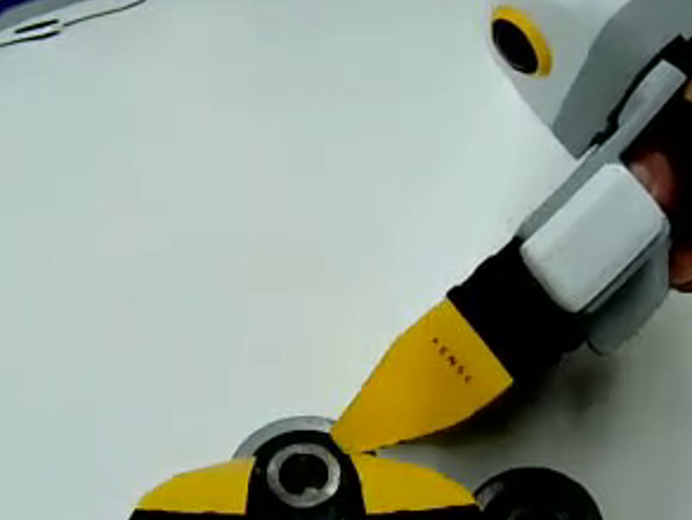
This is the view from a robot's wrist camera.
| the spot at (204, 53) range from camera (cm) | 49.7 |
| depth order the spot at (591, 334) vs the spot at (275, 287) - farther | spot at (275, 287) |
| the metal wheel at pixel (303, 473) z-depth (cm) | 13.0 |
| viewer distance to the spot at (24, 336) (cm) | 17.9 |
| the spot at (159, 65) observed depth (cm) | 47.0 |
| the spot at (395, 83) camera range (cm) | 40.9 |
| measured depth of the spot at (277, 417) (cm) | 16.0 |
